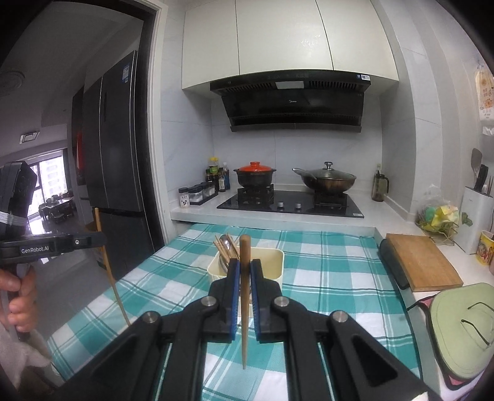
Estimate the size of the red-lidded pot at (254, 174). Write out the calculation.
Real span ≈ 19.8 cm
Edge pixels: (237, 175), (272, 173)
Span in the image = √((272 − 237)² + (175 − 173)²) = 35 px
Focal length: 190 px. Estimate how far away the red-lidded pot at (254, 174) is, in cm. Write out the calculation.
Depth = focal length × real span / span in the image = 190 × 19.8 / 35 = 107.5 cm
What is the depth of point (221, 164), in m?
1.398
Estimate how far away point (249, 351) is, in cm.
30.5
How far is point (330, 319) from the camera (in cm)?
6.4
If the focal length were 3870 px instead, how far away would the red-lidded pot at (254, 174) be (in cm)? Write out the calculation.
Depth = focal length × real span / span in the image = 3870 × 19.8 / 35 = 2189.3 cm
